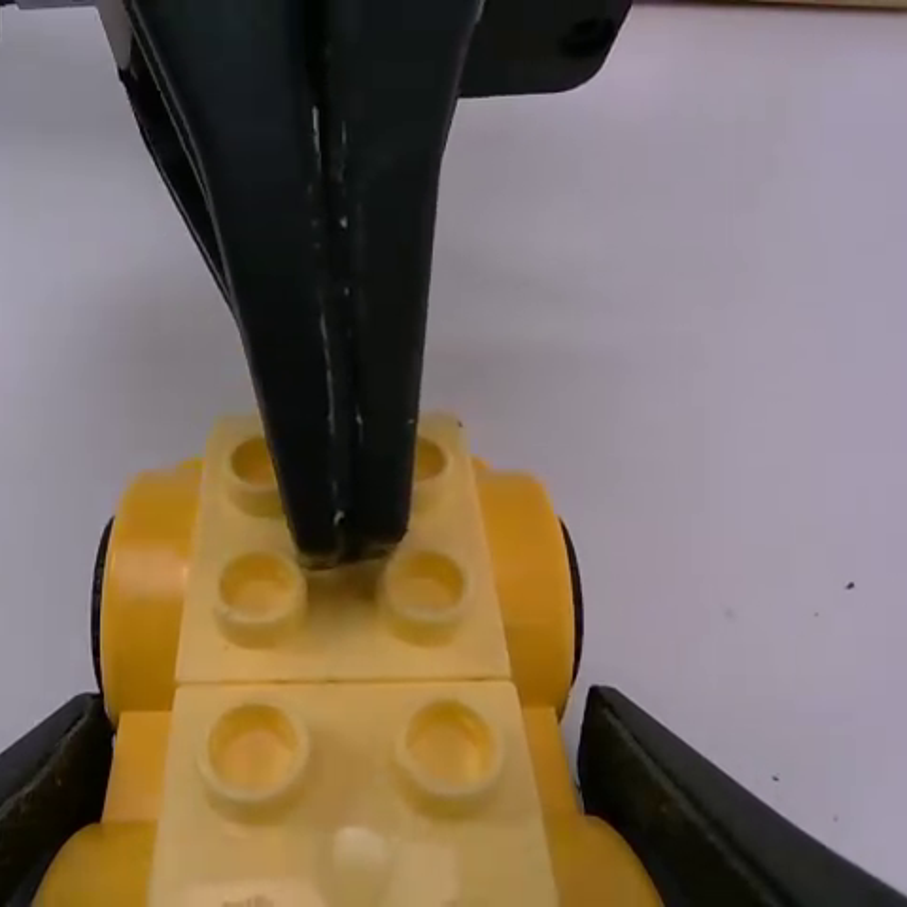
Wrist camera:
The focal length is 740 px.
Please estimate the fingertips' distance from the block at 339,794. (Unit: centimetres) From the fingertips, the distance to the block at 339,794 comes to 2.9 centimetres.
